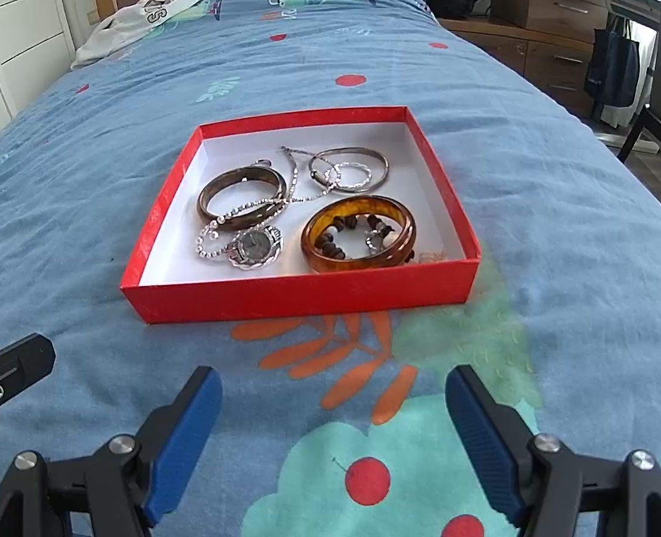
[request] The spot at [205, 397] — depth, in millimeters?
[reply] 96
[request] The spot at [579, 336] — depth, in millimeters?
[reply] 174
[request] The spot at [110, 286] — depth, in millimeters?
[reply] 234
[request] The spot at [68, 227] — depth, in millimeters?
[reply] 292
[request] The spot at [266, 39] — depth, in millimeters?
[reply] 698
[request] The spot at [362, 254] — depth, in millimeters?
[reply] 240
